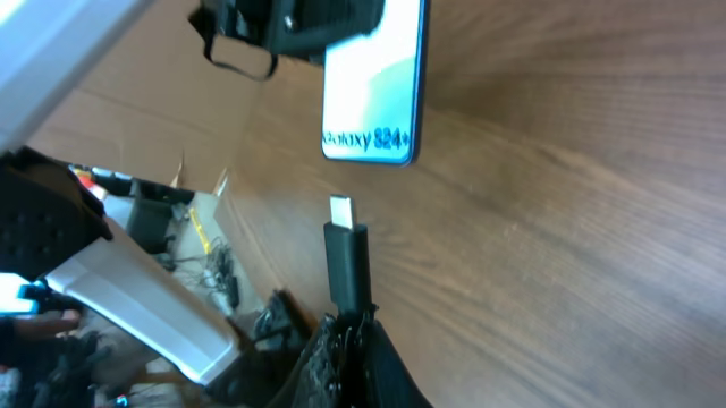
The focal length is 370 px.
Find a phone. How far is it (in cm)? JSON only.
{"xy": [374, 61], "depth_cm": 20.3}
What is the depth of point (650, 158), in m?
0.286
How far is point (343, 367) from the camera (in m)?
0.069
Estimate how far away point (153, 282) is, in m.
0.331
